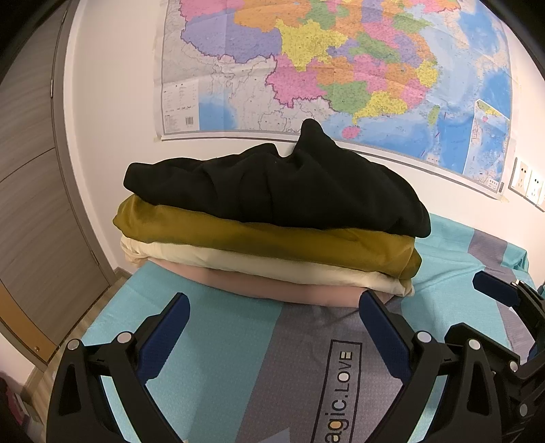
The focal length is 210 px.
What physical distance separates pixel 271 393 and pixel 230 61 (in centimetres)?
57.0

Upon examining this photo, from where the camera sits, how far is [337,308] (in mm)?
246

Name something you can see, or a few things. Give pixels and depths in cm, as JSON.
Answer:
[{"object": "cream garment", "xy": [238, 258], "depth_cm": 23.4}, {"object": "bed", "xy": [238, 340], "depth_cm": 21.0}, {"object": "pale pink garment", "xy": [290, 290], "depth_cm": 23.8}, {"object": "mustard-yellow garment", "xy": [266, 238], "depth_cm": 22.1}, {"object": "black garment", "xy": [279, 187], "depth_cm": 20.9}]

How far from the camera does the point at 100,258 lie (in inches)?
39.01

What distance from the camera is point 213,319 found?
230 millimetres

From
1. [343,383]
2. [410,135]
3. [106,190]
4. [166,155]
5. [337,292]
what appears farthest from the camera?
[106,190]

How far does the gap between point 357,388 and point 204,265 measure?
0.229 metres

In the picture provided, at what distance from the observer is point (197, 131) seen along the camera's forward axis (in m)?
0.462

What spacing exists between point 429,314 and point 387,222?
0.543 feet

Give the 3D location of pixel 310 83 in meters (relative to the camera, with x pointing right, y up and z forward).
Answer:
(0.076, 0.297, 0.330)

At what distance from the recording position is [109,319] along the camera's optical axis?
0.681 feet

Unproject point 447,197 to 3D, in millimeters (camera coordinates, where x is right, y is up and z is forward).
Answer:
(392, 85, 343)

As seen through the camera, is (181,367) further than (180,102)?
No

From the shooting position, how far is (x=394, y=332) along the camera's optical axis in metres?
0.074

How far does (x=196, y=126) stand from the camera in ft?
1.488

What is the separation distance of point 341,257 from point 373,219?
5.2 cm

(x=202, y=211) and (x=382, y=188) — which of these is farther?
(x=202, y=211)

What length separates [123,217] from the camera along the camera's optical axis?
284mm
